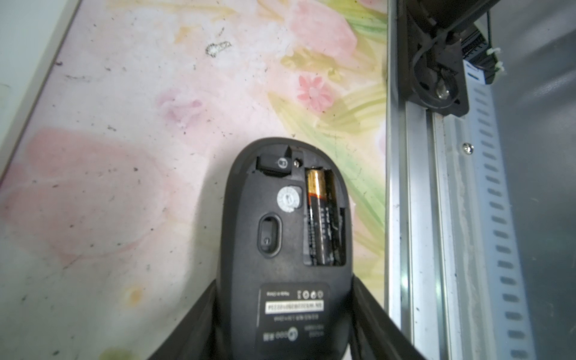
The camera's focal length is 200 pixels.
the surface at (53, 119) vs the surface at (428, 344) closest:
the surface at (53, 119)
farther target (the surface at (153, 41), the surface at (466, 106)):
the surface at (466, 106)
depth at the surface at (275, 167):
8.6 cm
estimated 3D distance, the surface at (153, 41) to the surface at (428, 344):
24.0 cm
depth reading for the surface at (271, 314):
7.2 cm
